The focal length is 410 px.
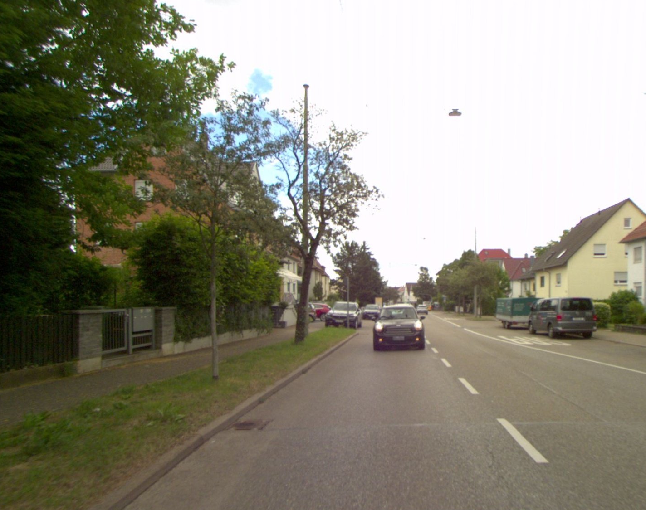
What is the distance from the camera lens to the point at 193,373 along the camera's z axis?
9.35 metres

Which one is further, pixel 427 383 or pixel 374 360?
pixel 374 360

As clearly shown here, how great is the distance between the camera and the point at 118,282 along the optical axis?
1224cm

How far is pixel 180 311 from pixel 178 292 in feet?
2.09

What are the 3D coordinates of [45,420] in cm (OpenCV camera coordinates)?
(-366, 225, 593)

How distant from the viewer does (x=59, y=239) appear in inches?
334

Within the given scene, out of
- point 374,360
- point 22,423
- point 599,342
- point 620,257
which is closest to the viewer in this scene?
point 22,423

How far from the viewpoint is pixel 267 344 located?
50.6 ft

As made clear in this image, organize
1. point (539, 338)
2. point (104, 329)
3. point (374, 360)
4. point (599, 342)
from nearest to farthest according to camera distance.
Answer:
point (104, 329) < point (374, 360) < point (599, 342) < point (539, 338)

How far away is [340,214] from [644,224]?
30.5 meters

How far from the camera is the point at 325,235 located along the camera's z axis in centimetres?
1289

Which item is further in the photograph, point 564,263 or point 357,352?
point 564,263

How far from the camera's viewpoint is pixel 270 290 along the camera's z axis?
1906 centimetres

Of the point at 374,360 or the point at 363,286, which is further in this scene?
the point at 363,286

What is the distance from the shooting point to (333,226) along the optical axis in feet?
44.2

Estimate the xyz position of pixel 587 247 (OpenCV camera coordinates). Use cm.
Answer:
(2598, -80, 3732)

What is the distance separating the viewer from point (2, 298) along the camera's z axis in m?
7.32

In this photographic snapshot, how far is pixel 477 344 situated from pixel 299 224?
824 centimetres

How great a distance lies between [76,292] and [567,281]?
4024 centimetres

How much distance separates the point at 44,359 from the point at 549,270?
1820 inches

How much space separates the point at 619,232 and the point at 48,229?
1754 inches

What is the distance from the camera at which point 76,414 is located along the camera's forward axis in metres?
5.61

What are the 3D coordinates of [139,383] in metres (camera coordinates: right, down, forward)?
(-3.44, 2.51, 8.28)
